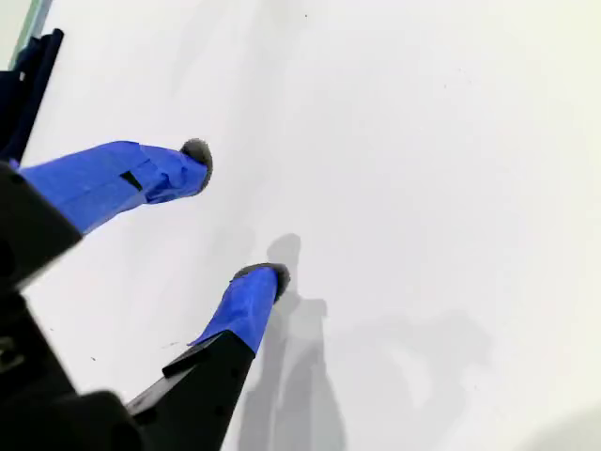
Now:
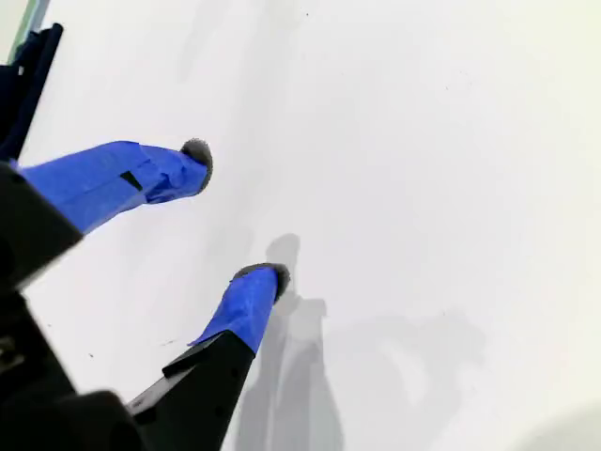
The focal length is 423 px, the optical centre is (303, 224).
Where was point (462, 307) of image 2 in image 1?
[464, 305]
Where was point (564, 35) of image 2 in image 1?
[564, 29]
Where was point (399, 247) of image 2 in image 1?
[400, 245]
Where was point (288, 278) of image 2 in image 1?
[288, 278]
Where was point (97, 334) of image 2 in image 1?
[97, 336]
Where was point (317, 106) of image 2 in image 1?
[317, 105]
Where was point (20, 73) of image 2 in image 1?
[21, 79]
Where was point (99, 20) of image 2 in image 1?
[99, 24]
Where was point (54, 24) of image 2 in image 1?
[55, 30]
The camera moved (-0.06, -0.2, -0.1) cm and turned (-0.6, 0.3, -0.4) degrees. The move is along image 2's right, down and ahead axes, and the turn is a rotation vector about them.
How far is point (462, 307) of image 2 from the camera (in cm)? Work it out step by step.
Same point in image 1: (464, 305)
Lens distortion: small
With the camera's turn undone = (464, 305) rotated by (0.6, -0.3, 0.4) degrees = (461, 301)
Parallax in y = 301 - 307 = -6 px, too small to triangulate
Depth by eye: about 12.4 cm
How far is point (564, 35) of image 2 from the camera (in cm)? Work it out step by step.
Same point in image 1: (564, 29)
Lens distortion: small
With the camera's turn undone = (564, 29) rotated by (0.6, -0.3, 0.4) degrees = (564, 26)
Parallax in y = 26 - 35 = -9 px, too small to triangulate
Depth by eye: about 12.6 cm
